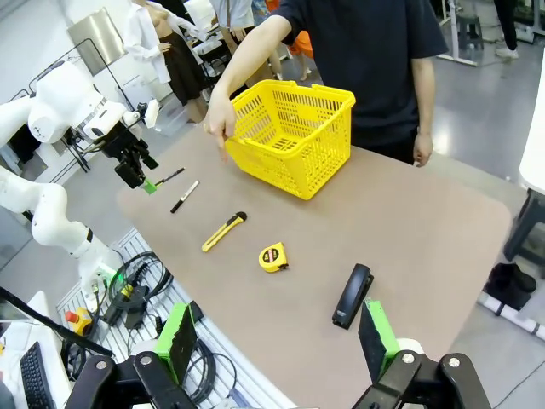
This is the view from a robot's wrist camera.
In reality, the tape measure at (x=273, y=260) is 6 centimetres wide.
